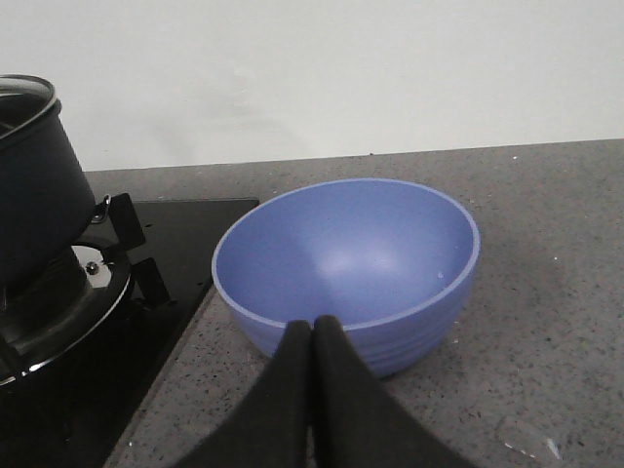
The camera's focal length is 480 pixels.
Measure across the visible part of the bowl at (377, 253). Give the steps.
Real size: about 14.2 cm
Edges: (218, 246), (468, 293)
Size in the image = sqrt((468 - 218)^2 + (293 - 246)^2) = 254 px
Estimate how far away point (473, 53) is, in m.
0.48
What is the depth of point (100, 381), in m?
0.30
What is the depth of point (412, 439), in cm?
6.6
